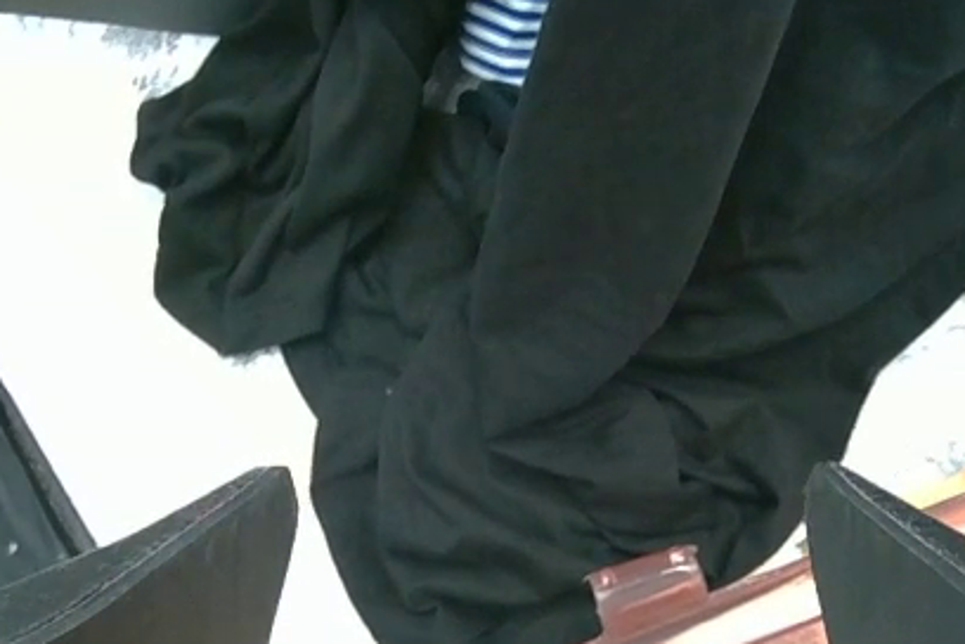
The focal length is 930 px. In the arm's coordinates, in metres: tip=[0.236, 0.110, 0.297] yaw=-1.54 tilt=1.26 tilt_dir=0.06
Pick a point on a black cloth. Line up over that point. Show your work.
Black cloth: at (852, 24)
Spot straight below the gripper: (604, 622)
Gap right in the picture ≈ 0.079 m
Gap up in the picture ≈ 0.155 m
Picture right, in the arm's axes = (cos(yaw), sin(yaw)) = (cos(-1.54), sin(-1.54)) = (0.031, -1.000)
Picture up, in the arm's axes = (-sin(yaw), cos(yaw)) = (1.000, 0.031)
Move = gap right × picture right + gap up × picture up = 0.079 × (0.031, -1.000) + 0.155 × (1.000, 0.031) = (0.157, -0.074) m
New position = tip + move = (0.236, 0.110) + (0.157, -0.074) = (0.393, 0.036) m
Length of the move = √(0.157² + (-0.074)²) = 0.174 m
Lined up before the move (within 0.02 m)? 0.174 ≥ 0.02, so no
